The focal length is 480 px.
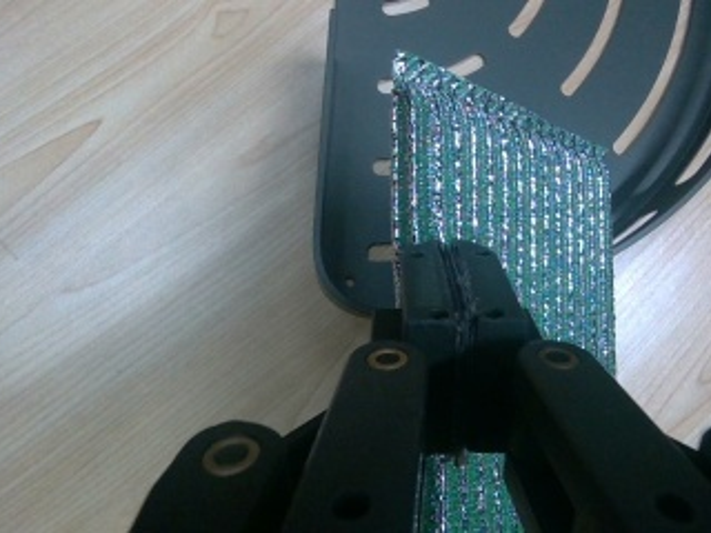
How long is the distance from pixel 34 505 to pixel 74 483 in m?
0.02

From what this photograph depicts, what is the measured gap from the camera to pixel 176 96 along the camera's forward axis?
0.23m

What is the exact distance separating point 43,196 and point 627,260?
10.58 inches

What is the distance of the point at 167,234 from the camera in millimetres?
218

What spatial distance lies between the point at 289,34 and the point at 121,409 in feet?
0.60

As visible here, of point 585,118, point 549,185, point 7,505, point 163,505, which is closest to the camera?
point 163,505

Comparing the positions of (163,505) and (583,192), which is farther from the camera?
(583,192)

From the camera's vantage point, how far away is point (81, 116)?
0.22 metres

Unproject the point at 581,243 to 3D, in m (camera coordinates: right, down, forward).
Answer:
(0.081, -0.008, 0.166)

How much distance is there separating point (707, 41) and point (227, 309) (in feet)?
0.93

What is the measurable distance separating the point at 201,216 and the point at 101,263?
0.148 ft

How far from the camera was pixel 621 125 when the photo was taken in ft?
0.77

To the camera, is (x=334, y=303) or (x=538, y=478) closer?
(x=538, y=478)

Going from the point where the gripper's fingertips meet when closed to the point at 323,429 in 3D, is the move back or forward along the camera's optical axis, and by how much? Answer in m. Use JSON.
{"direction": "back", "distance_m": 0.052}

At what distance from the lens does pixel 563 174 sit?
0.17 m

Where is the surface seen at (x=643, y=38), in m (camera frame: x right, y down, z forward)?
(0.153, -0.121, 0.242)

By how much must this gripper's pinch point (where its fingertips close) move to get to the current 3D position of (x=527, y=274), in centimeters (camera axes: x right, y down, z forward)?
(3.5, -0.5, 3.8)

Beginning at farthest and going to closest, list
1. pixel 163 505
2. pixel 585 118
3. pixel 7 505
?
pixel 585 118 → pixel 7 505 → pixel 163 505

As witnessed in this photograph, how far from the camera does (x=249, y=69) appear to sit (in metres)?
0.23

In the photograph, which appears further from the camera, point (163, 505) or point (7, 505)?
point (7, 505)

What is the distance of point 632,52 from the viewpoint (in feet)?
0.79

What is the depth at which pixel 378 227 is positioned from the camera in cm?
22.2

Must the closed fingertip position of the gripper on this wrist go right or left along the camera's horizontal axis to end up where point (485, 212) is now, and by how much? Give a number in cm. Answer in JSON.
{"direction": "right", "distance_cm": 1.9}

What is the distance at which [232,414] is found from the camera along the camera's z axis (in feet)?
0.69

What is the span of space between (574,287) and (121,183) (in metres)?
0.19

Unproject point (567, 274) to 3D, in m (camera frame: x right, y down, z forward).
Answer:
(0.074, 0.003, 0.161)

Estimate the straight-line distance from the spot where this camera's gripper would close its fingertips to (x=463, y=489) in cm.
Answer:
4.1
